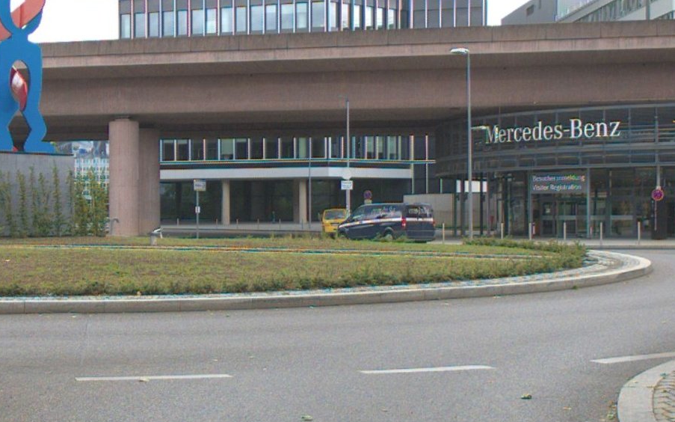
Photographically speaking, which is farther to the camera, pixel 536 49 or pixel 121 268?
pixel 536 49

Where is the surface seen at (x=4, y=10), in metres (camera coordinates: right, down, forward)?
(-9.71, -5.61, 34.47)

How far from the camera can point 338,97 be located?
3015 inches

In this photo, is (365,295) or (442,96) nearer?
(365,295)

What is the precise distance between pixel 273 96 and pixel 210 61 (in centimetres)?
548

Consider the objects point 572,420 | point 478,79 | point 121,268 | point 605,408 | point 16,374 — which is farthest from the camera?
point 478,79

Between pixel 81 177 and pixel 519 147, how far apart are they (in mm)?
43156

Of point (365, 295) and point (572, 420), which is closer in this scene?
point (572, 420)

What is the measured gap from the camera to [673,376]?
1122cm

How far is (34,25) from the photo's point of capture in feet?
116

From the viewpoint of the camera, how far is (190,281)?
67.3 ft

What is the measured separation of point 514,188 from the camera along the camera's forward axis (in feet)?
265

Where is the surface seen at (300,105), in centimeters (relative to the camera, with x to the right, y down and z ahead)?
(-237, -642, 7701)

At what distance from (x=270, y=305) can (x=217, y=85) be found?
59393mm

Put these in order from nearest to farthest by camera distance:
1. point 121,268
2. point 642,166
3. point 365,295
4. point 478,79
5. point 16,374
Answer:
point 16,374 → point 365,295 → point 121,268 → point 642,166 → point 478,79

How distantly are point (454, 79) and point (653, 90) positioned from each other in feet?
38.0

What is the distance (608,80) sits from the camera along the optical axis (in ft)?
245

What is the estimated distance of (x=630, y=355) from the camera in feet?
47.0

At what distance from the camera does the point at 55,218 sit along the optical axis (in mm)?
34834

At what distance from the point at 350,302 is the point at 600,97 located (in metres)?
57.1

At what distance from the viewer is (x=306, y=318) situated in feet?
58.7

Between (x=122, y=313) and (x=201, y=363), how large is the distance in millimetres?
5437

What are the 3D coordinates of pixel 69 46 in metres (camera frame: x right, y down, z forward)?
(-16.82, -9.88, 74.85)
